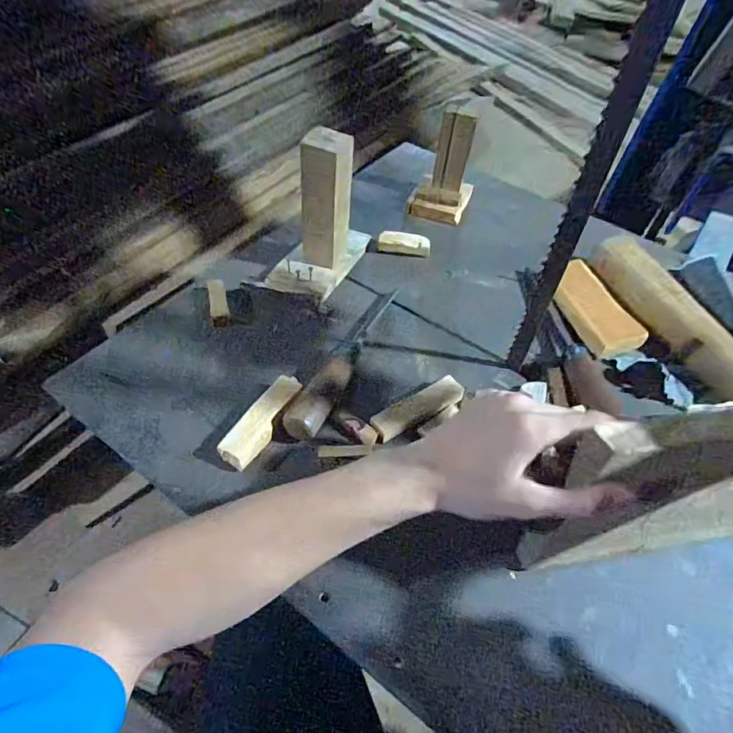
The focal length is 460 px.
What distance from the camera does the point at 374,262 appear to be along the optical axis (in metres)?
0.59

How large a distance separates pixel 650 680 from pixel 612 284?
1.345 ft

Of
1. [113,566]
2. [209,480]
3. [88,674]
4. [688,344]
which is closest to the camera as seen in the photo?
[88,674]

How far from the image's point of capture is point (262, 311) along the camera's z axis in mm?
515

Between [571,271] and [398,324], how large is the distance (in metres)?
0.22

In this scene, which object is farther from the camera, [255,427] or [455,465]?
[255,427]

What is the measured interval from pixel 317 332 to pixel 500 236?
0.978ft

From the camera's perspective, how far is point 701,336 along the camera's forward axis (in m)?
0.49

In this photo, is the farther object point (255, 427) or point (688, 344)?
point (688, 344)

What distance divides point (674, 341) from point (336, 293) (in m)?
0.37

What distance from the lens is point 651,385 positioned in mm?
480

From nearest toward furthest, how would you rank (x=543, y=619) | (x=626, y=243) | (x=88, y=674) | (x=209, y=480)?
1. (x=88, y=674)
2. (x=543, y=619)
3. (x=209, y=480)
4. (x=626, y=243)

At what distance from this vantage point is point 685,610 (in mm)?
344

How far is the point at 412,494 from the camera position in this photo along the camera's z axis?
0.31 meters

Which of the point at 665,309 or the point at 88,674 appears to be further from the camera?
the point at 665,309

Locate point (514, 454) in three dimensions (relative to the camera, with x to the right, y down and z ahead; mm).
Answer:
(90, 56, 283)

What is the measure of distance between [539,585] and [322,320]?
1.104 ft

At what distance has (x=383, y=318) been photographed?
51.8 cm

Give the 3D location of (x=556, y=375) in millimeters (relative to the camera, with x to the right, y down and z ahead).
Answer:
(193, 12, 485)

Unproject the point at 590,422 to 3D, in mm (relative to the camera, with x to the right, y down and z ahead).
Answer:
(134, 35, 281)

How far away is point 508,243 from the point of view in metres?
0.63

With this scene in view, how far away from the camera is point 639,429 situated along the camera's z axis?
0.904 ft

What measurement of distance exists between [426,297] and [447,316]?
0.04m
